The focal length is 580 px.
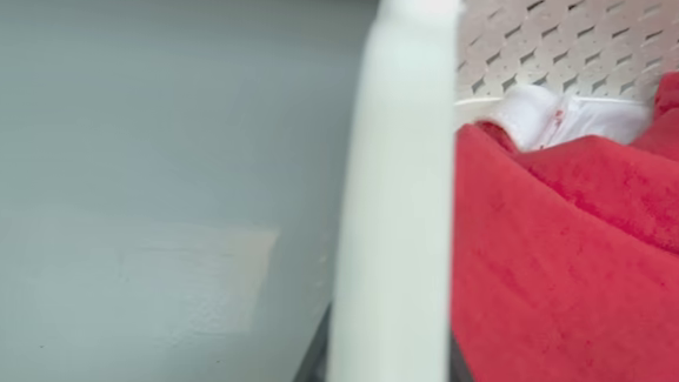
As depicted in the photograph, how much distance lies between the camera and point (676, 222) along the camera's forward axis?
153 mm

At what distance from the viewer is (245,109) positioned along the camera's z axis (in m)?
0.222

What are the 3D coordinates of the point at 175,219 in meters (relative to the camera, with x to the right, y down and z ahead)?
(-0.059, 0.011, 0.216)

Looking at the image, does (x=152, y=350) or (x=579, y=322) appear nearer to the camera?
(x=579, y=322)

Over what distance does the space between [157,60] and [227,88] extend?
0.092ft

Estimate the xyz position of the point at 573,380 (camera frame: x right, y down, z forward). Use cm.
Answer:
(6.4, 5.1, 14.5)

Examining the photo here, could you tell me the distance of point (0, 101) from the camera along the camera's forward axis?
8.62 inches

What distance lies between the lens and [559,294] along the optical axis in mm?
148

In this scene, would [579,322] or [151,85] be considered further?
[151,85]

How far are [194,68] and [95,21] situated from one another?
0.129ft

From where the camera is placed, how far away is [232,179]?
21.7 centimetres

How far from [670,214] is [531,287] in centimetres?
4.5

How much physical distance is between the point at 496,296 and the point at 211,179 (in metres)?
0.116

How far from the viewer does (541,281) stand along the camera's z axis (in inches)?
5.85

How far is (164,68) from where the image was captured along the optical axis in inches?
8.90

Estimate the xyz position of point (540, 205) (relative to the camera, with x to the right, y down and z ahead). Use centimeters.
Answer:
(5.4, 0.4, 15.0)

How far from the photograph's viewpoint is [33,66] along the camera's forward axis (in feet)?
0.730

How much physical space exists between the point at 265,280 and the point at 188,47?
92 millimetres

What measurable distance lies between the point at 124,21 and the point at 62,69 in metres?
0.028

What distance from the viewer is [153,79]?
225 mm
